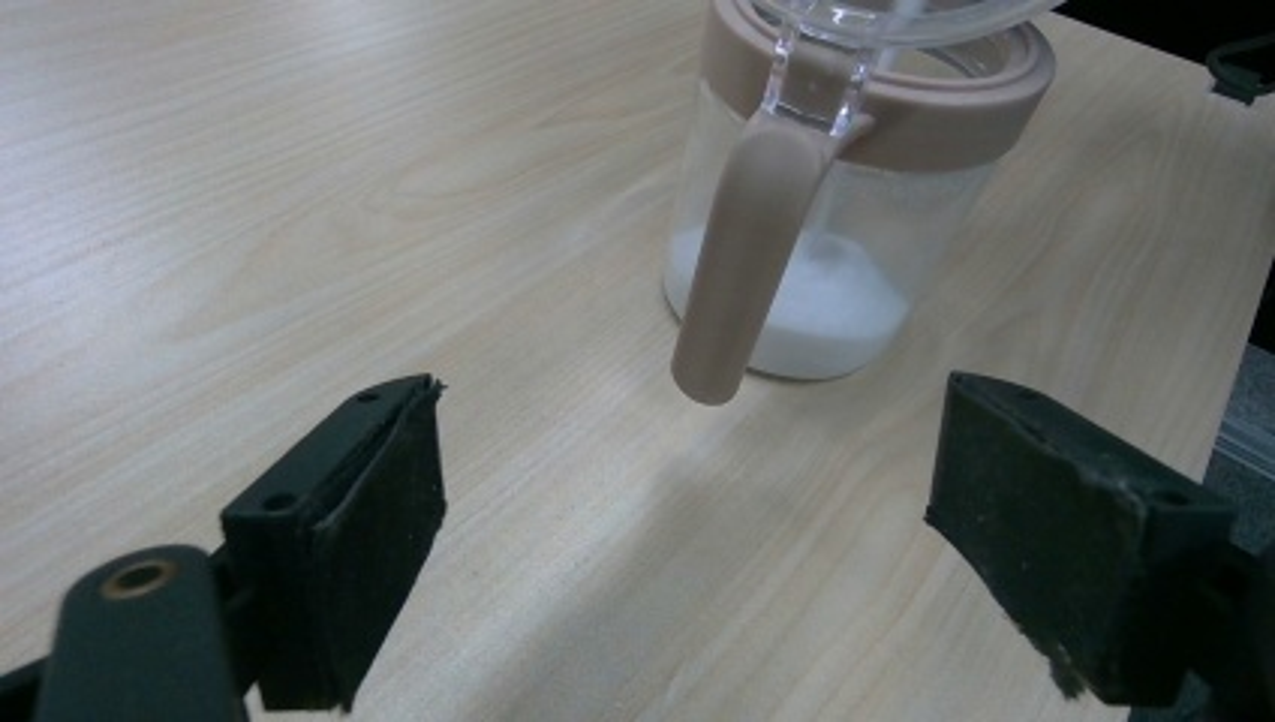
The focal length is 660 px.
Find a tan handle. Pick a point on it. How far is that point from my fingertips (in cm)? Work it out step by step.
Where the fingertips would meet: pixel (693, 404), depth ≈ 11.4 cm
Tan handle: pixel (780, 157), depth ≈ 11.8 cm
Forward = object depth - fingertip depth = 11.8 - 11.4 = 0.4 cm
Right of the fingertips ≈ 1.6 cm
Down from the fingertips ≈ -4.4 cm
Distance = sqrt(forward^2 + right^2 + down^2) = sqrt(0.4^2 + 1.6^2 + (-4.4)^2) = 4.7 cm
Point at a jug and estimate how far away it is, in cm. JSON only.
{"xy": [888, 91], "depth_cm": 12.6}
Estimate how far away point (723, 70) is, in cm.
14.5
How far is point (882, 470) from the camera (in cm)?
18.2
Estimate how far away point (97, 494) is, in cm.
15.3
